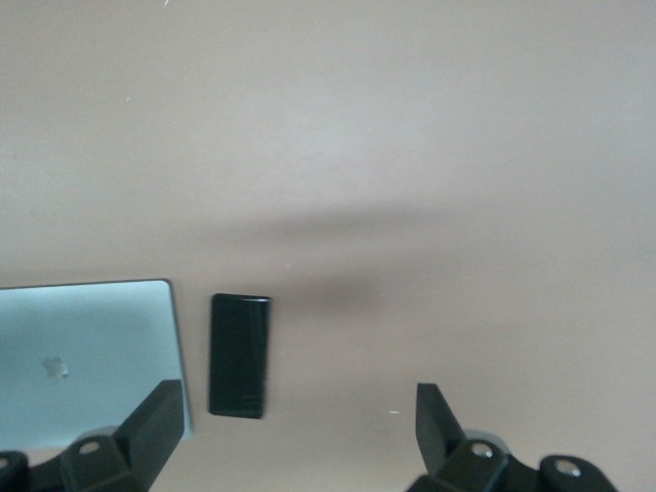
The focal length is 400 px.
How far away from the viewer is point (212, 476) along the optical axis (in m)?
0.525

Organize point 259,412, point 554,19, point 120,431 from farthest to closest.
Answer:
point 259,412 → point 554,19 → point 120,431

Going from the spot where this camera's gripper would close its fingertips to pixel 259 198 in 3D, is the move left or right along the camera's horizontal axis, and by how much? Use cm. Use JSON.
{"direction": "left", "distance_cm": 7.1}

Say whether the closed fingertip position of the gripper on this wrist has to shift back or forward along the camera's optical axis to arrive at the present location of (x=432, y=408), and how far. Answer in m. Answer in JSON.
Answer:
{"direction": "back", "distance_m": 0.037}

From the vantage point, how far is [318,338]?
490 mm

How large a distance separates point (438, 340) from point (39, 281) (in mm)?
493

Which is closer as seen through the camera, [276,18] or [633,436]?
[276,18]

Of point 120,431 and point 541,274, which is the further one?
point 541,274

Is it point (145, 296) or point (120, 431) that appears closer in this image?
point (120, 431)

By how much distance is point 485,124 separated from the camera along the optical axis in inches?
17.46

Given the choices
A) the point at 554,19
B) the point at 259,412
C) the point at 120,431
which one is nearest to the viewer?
the point at 120,431

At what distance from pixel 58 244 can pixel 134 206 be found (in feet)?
0.348

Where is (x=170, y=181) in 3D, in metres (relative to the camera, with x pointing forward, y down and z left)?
(0.458, -0.076, 0.185)

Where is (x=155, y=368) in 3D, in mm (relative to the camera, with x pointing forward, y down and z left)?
(493, 151, 219)

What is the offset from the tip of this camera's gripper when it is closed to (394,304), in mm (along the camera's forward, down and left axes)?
(317, 10, -88)

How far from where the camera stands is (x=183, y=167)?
1.492ft

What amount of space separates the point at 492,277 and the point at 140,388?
1.501 ft

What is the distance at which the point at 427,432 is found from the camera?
130 millimetres

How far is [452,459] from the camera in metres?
0.103

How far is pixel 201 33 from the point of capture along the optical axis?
1.409ft

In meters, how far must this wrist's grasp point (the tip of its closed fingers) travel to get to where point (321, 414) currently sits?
0.377

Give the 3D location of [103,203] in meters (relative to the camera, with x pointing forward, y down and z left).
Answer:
(0.462, -0.052, 0.267)

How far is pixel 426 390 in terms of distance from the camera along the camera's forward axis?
0.453 ft

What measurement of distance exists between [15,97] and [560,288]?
2.191ft

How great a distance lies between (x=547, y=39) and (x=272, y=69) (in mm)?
303

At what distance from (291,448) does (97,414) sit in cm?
25.3

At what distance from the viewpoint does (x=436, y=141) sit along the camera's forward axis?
1.468ft
